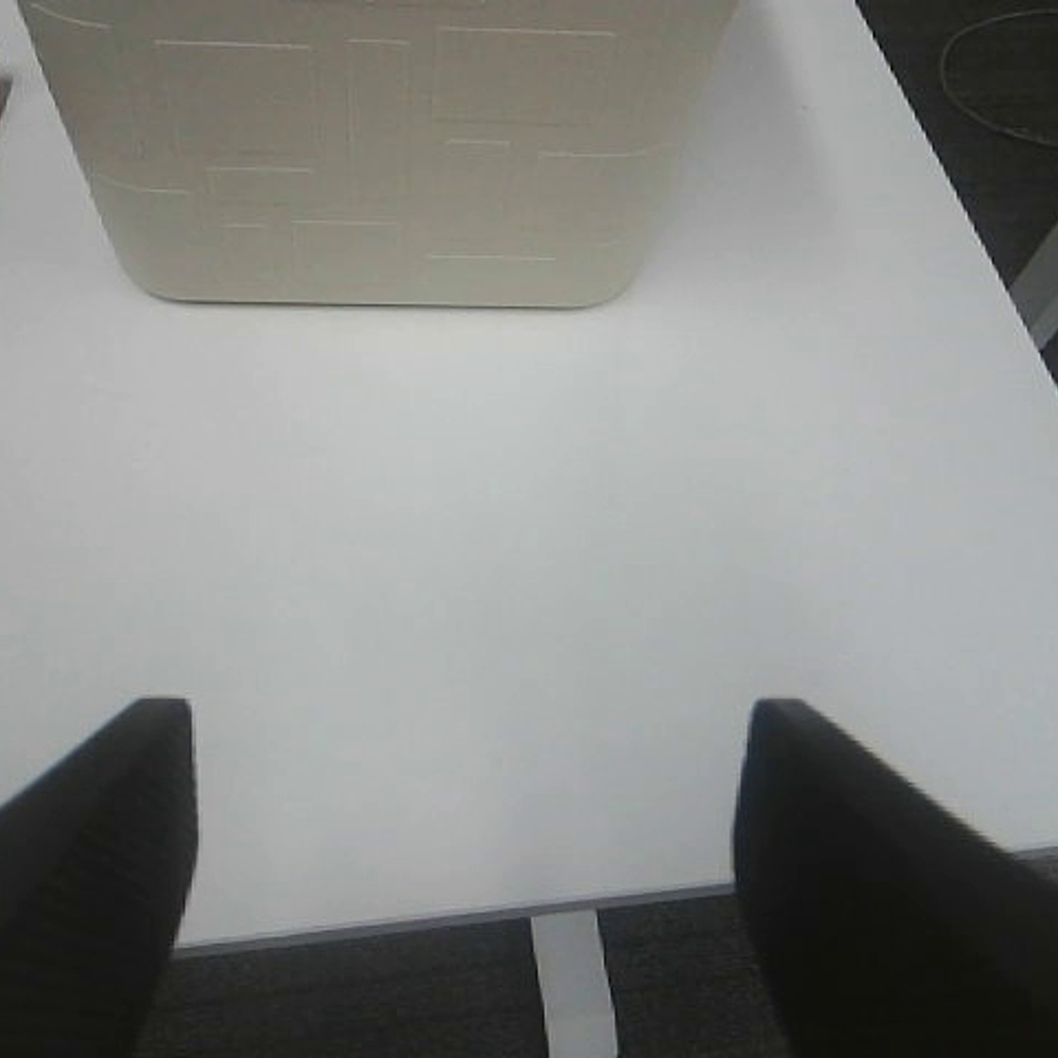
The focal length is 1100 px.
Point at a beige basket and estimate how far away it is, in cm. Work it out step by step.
Position in the image: (382, 153)
Opposite edges: (78, 153), (677, 153)
Size in pixels = 677 - 78 = 599 px
Physical size ≈ 20.4 cm
Distance from the camera = focal length × physical size / size in pixels = 1100 × 20.4 / 599 = 37.5 cm
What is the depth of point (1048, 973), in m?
0.070
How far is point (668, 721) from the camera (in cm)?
37.0
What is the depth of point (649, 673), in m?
0.379
